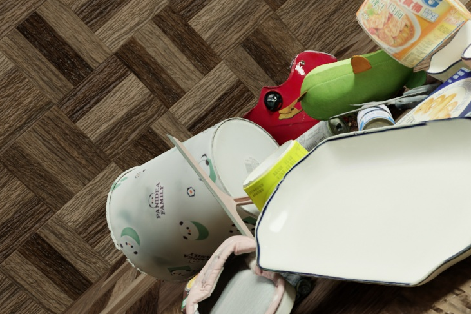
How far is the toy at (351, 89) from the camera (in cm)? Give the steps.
Endpoints: (280, 117), (423, 71)
Actual span ≈ 24.5 cm
Apparent span = √((423 − 280)² + (117 − 71)²) = 150 px
Focal length ≈ 590 px
Distance = focal length × actual span ÷ apparent span = 590 × 24.5 ÷ 150 = 96.4 cm
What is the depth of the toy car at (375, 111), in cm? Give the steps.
Endpoints: (348, 112), (401, 100)
Actual span ≈ 9.8 cm
Apparent span = √((401 − 348)² + (112 − 100)²) = 54 px
Distance = focal length × actual span ÷ apparent span = 590 × 9.8 ÷ 54 = 107.1 cm
